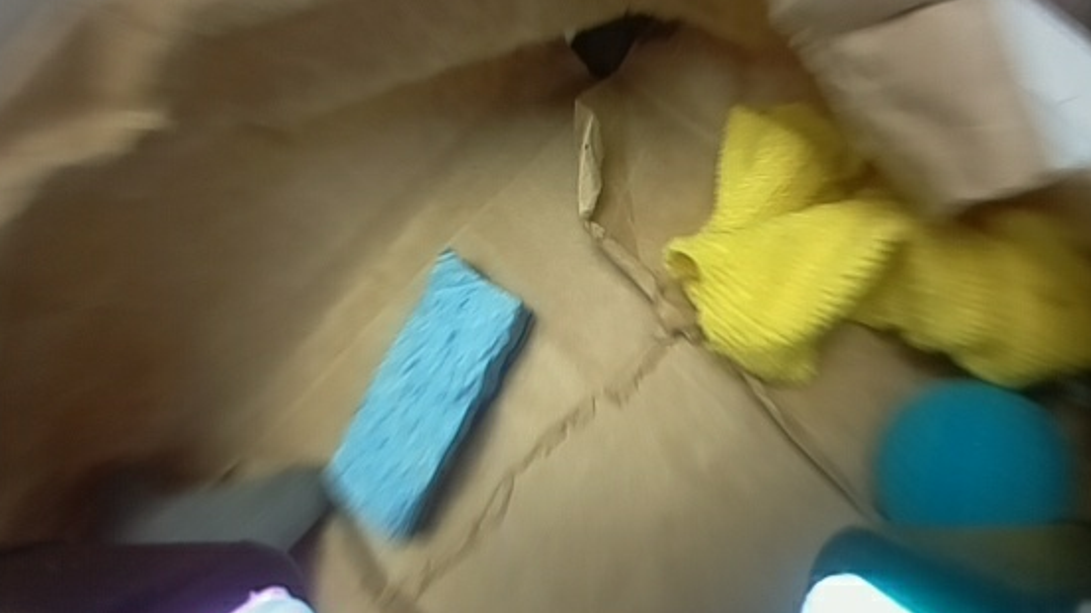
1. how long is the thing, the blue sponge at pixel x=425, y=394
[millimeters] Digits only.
66
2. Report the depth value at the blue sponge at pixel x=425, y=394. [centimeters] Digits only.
16
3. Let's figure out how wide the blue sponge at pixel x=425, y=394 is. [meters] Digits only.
0.03
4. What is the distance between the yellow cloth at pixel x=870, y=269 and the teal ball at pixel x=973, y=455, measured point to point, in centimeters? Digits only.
4
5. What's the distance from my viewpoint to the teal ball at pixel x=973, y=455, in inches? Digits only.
5
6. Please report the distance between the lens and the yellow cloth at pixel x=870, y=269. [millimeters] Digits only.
137
